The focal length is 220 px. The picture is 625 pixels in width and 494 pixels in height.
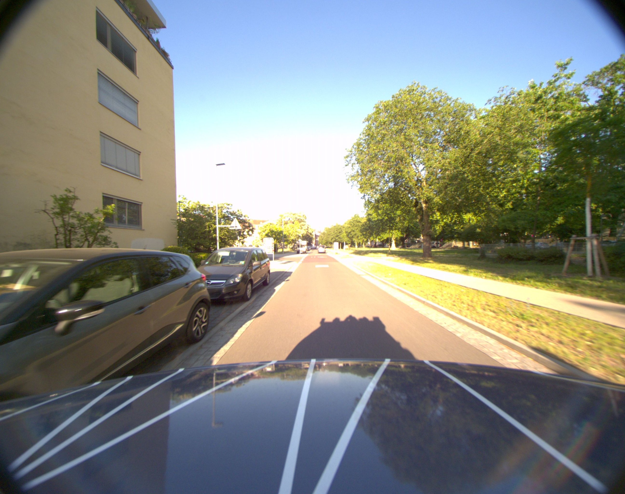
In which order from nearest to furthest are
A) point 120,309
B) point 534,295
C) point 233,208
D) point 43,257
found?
point 120,309 → point 534,295 → point 43,257 → point 233,208

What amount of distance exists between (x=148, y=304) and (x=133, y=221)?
51.5 feet

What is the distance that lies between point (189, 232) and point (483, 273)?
1661cm

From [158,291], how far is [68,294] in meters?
1.06

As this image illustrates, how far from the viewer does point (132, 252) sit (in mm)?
11364

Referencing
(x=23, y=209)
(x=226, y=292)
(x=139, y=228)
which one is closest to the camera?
(x=226, y=292)

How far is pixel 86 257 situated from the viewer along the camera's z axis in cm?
917

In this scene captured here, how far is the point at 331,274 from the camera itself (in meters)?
13.1

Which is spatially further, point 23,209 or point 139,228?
point 139,228

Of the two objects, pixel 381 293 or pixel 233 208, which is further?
pixel 233 208

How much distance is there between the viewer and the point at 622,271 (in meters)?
6.96

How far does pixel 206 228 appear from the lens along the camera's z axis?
14.0 m

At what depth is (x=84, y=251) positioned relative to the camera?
25.4 feet

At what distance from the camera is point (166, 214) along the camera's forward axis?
13836 millimetres

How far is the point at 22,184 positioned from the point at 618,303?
1724cm

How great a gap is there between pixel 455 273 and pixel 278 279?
904 cm

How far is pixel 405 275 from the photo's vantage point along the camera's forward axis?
1135 centimetres

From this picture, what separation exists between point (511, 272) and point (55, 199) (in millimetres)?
18362

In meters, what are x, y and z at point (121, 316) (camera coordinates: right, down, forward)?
(-1.99, 0.70, 2.28)

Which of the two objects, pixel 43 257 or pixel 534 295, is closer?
pixel 534 295

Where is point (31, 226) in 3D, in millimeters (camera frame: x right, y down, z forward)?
(-9598, -778, 7468)

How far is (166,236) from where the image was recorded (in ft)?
45.5

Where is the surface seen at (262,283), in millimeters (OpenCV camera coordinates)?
(-1976, 1311, 8434)
